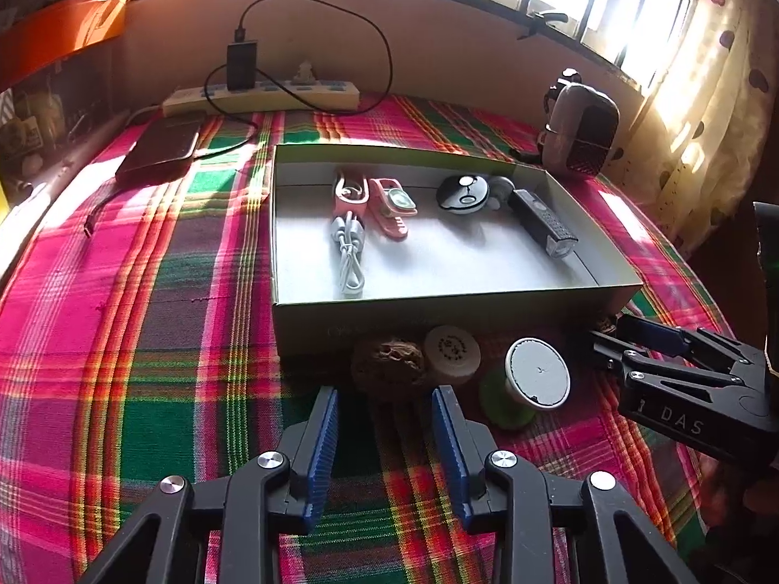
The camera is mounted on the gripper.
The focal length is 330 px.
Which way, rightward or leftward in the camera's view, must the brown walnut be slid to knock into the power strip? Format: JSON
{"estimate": "leftward"}

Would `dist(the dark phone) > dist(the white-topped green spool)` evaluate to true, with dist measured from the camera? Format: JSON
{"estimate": "yes"}

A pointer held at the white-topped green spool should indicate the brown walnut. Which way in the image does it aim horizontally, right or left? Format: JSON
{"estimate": "left"}

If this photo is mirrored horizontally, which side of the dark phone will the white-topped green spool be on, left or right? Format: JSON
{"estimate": "left"}

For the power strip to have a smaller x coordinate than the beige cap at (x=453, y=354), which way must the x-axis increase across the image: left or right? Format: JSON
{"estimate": "right"}

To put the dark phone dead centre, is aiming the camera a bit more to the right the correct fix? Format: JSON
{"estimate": "no"}

